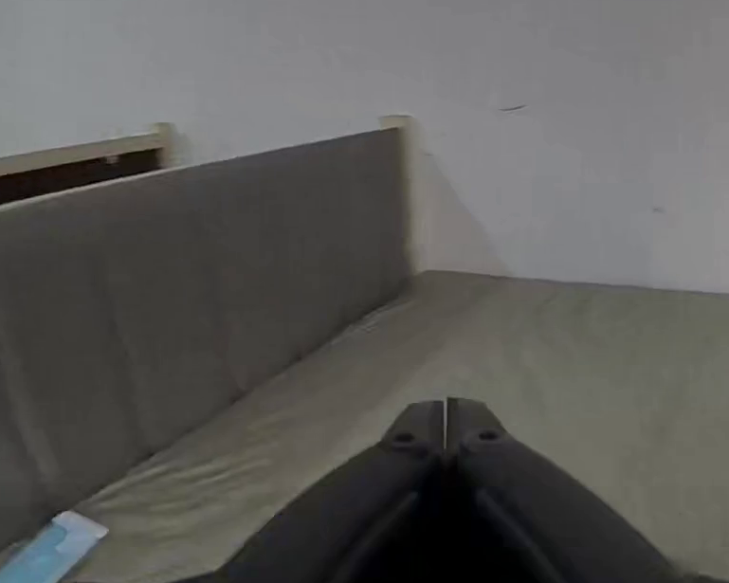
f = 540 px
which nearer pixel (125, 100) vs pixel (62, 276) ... Pixel (62, 276)
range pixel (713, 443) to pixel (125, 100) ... 1985 mm
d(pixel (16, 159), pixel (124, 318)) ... 971 mm
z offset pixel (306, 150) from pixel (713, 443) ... 329 mm
